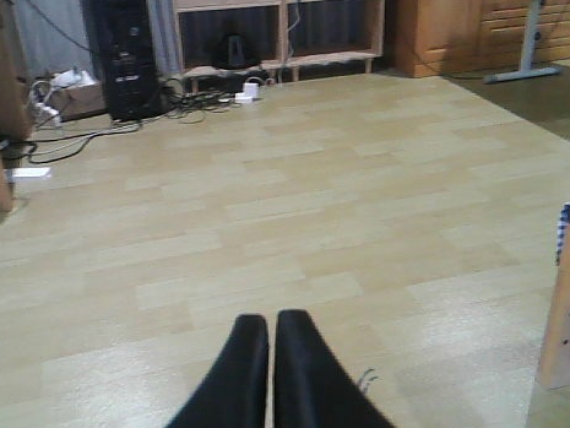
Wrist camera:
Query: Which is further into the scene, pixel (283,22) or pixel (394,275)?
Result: My answer is pixel (283,22).
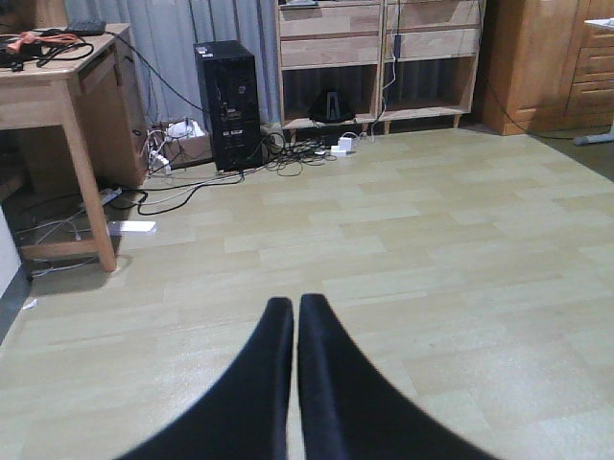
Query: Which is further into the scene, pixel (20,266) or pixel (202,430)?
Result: My answer is pixel (20,266).
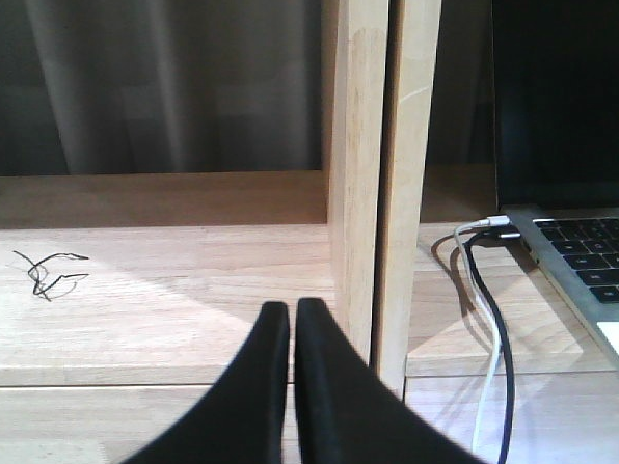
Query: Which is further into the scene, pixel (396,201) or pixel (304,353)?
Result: My answer is pixel (396,201).
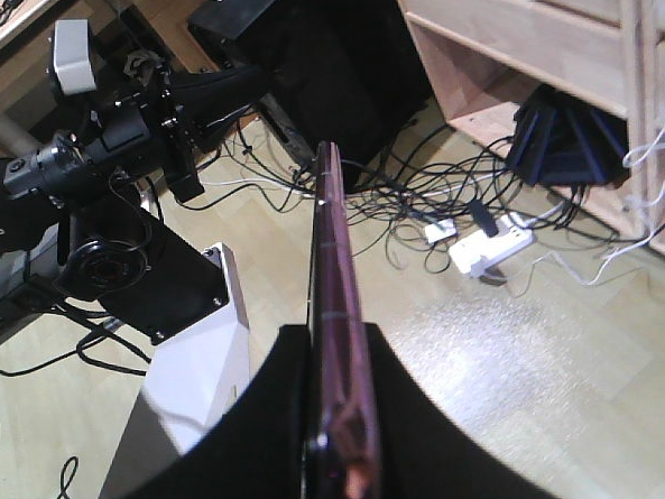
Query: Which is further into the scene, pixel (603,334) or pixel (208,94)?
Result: My answer is pixel (603,334).
